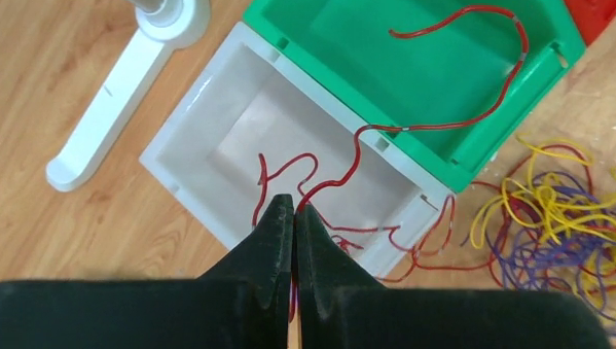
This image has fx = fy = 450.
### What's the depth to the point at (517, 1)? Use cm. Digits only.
26.1

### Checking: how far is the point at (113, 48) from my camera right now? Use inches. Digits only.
15.8

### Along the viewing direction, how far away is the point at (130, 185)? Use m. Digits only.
0.400

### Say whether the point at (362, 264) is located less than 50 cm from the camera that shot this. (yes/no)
Yes

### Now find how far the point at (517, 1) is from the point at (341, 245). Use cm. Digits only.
20.4

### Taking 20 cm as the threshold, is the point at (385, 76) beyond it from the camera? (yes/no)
Yes

